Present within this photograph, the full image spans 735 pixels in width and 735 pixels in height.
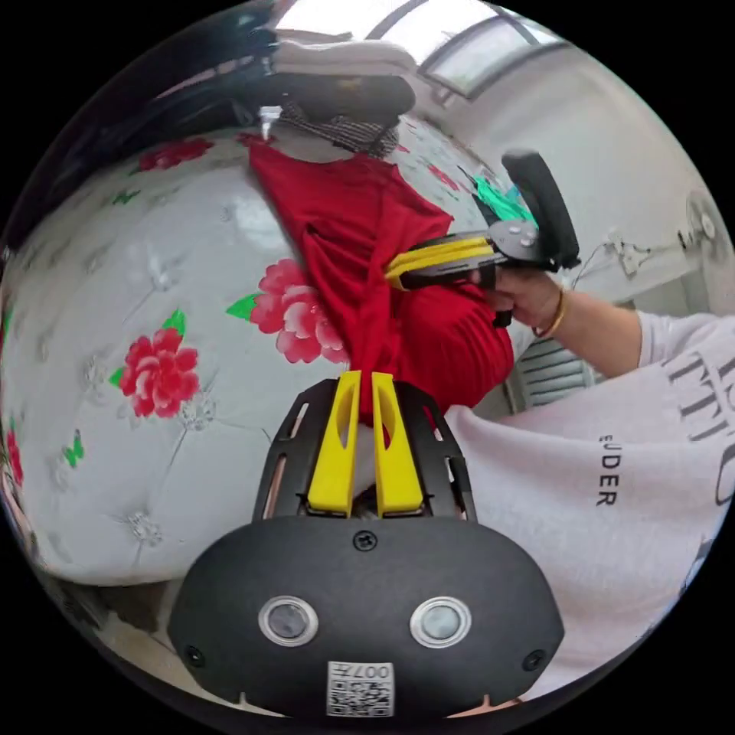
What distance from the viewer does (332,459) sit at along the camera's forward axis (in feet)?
0.242

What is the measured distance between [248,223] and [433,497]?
0.325 metres

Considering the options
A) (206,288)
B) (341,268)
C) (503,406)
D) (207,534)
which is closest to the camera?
(207,534)

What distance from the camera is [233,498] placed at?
5.77 inches

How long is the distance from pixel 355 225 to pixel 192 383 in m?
0.287

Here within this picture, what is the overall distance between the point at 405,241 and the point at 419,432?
1.083 feet

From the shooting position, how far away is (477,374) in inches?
13.46

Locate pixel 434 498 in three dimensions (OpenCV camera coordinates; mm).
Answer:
(21, 41, 62)

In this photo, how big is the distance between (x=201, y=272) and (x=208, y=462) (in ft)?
0.637

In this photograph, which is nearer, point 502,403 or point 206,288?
point 206,288

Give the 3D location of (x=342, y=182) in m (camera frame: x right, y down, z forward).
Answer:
(-0.048, -0.332, 0.286)

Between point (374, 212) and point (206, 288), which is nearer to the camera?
point (206, 288)

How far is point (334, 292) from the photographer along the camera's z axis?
236 mm

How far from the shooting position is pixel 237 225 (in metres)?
0.202

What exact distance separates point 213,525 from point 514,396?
2388 millimetres

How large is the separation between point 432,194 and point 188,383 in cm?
68.7

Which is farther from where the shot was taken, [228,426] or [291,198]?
[291,198]

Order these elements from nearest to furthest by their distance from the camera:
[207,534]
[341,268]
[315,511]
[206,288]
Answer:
[315,511]
[207,534]
[206,288]
[341,268]

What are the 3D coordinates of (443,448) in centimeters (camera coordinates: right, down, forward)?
(2.9, 2.9, 7.8)

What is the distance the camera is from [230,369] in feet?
0.579

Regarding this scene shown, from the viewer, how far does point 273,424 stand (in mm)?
183

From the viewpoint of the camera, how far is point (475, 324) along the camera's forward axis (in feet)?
1.167

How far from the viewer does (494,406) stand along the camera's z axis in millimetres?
1860
